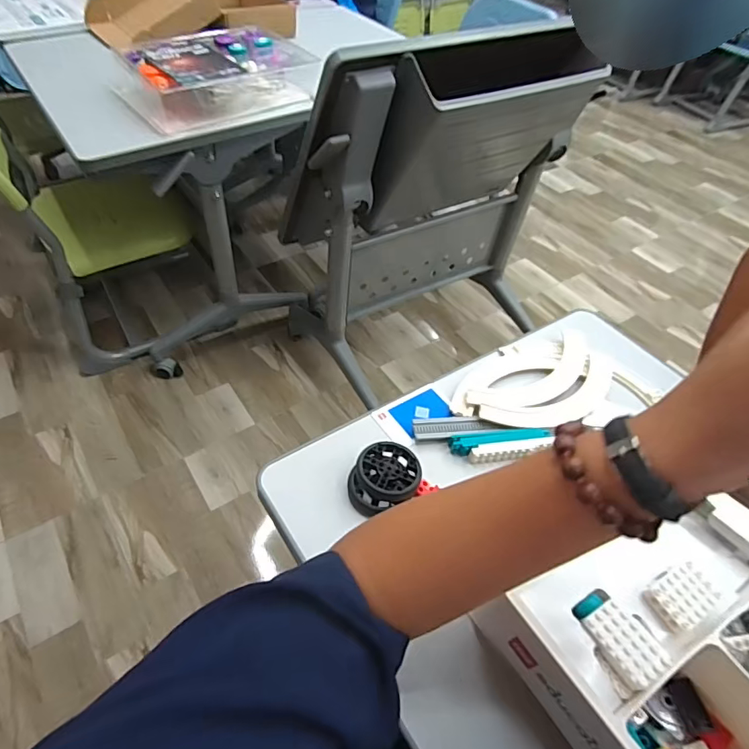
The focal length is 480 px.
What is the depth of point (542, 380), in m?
0.518
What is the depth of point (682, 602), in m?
0.324
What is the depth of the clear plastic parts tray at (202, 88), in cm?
100.2
